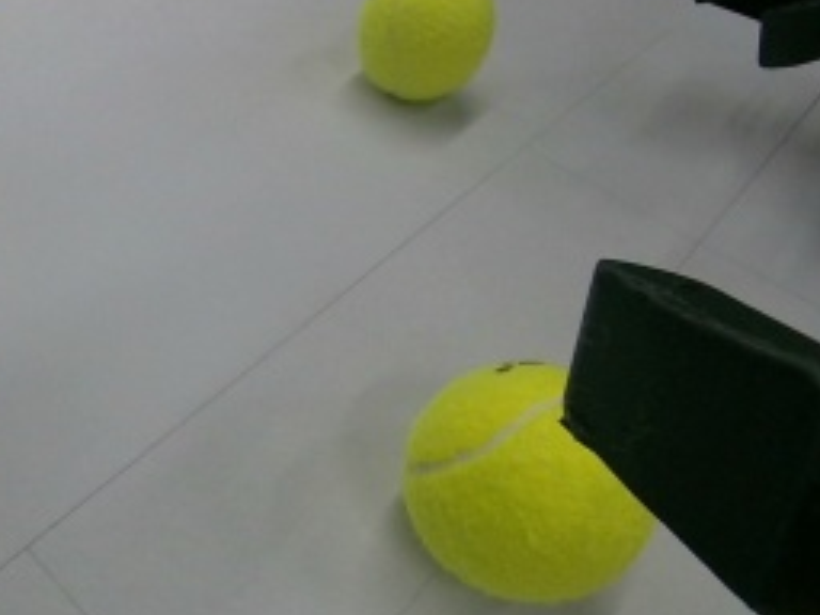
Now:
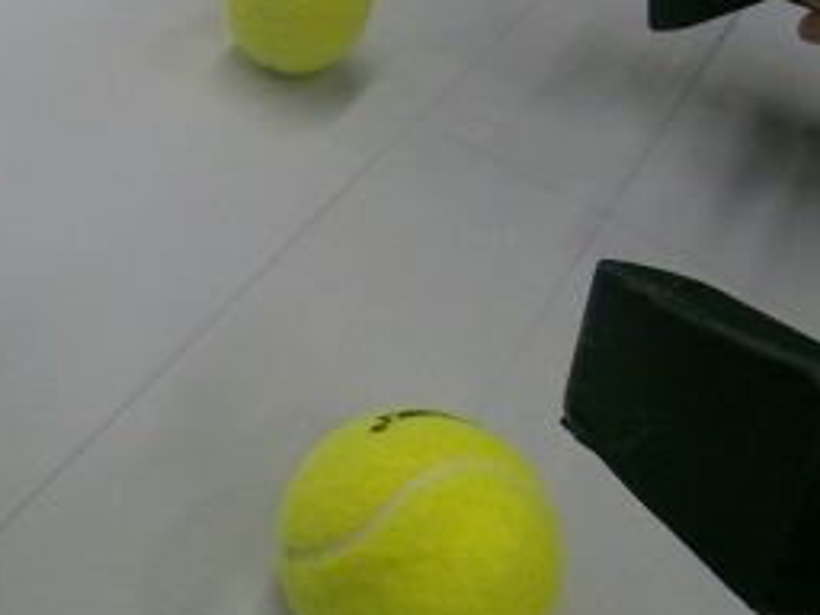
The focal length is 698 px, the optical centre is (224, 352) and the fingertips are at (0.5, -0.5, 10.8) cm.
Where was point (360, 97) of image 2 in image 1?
[471, 126]
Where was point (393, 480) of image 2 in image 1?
[518, 404]
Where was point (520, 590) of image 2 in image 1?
[625, 503]
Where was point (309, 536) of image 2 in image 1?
[439, 451]
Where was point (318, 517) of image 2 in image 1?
[449, 434]
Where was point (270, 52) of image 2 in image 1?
[394, 80]
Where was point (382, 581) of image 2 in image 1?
[507, 482]
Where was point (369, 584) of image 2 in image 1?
[495, 486]
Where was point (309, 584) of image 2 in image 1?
[437, 489]
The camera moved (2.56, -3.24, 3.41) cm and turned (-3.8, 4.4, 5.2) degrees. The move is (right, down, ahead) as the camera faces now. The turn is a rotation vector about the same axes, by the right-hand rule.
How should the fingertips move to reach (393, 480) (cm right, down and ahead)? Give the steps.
Same point in image 1: (518, 404)
Lens distortion: small
Corrected for the turn = (518, 404) rotated by (3.8, -4.4, -5.2) degrees = (458, 333)
Shift in y = 333 - 480 = -147 px
Pixels from centre = 333 - 352 = -19 px
Depth = (focal length × move down - pixels from centre × move ahead) / shift = (698 × (-3.24) - (-19) × 3.41) / (-147) = (-2261.52 - (-64.79)) / (-147) = -2196.73 / (-147) = 14.9 cm
Right of the camera = (x - centre x) × depth / focal length = (393 - 224) × 14.9 / 698 = 3.6 cm
Down from the camera = (y - centre y) × depth / focal length = (480 - 352) × 14.9 / 698 = 2.7 cm
From the fingertips = (right, down, depth) - fingertips = (3.6, 2.7, 14.9) - (0.5, -0.5, 10.8) = (3.1, 3.2, 4.1) cm
Would closing now pinch that exact spot? no
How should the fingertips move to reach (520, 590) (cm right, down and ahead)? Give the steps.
Same point in image 1: (625, 503)
Lens distortion: small
Corrected for the turn = (625, 503) rotated by (3.8, -4.4, -5.2) degrees = (562, 418)
Shift in y = 418 - 590 = -172 px
Pixels from centre = 418 - 352 = 66 px
Depth = (focal length × move down - pixels from centre × move ahead) / shift = (698 × (-3.24) - 66 × 3.41) / (-172) = (-2261.52 - 225.06) / (-172) = -2486.58 / (-172) = 14.5 cm
Right of the camera = (x - centre x) × depth / focal length = (520 - 224) × 14.5 / 698 = 6.1 cm
Down from the camera = (y - centre y) × depth / focal length = (590 - 352) × 14.5 / 698 = 4.9 cm
From the fingertips = (right, down, depth) - fingertips = (6.1, 4.9, 14.5) - (0.5, -0.5, 10.8) = (5.6, 5.4, 3.7) cm
Would closing now pinch that exact spot? no
